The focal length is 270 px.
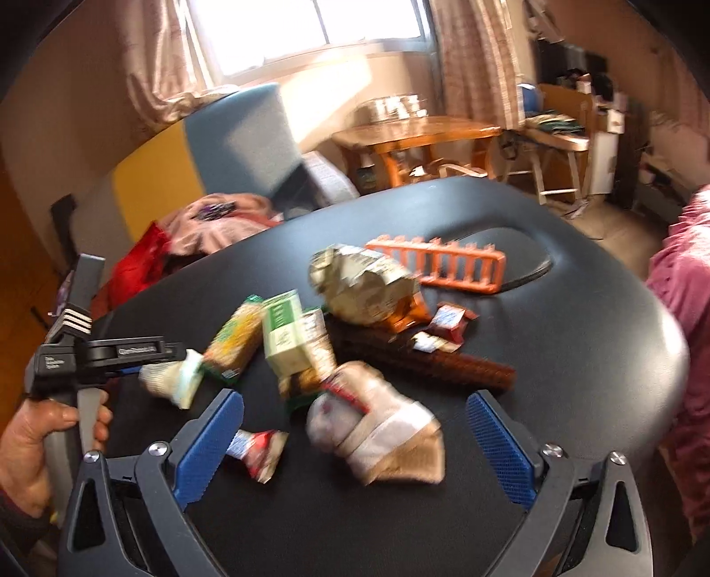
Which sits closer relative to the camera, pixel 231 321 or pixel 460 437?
pixel 460 437

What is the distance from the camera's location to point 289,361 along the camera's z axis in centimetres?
20.7

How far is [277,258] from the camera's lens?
1.314 ft

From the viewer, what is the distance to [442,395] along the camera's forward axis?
0.201 metres

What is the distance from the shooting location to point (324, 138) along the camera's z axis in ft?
3.635

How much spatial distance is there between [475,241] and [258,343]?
0.976ft

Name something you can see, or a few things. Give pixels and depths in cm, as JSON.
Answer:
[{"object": "crumpled bag", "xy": [368, 284], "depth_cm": 21.3}, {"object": "small wrapper", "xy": [258, 453], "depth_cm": 17.6}, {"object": "dark brown comb-like strip", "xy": [422, 360], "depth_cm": 20.8}, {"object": "green-white carton", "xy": [286, 342], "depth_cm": 20.7}, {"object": "green cracker packet", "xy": [235, 342], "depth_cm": 26.4}, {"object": "orange plastic rack", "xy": [444, 266], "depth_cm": 30.0}]

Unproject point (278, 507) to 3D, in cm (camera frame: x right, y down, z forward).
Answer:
(-5.7, 14.7, 16.1)

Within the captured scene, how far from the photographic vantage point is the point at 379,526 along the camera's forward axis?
0.463ft

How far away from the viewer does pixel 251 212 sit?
69.3cm

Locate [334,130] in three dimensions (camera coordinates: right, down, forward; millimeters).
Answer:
(-92, -863, 1098)

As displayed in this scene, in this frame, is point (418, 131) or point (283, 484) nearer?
point (283, 484)

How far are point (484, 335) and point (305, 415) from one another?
173 millimetres

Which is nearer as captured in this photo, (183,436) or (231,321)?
(183,436)

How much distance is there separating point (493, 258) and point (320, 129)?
3.960 ft

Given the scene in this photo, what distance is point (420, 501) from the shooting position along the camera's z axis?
148 millimetres

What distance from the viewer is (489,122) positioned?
1006 mm

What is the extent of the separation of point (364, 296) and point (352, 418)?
9.8 cm
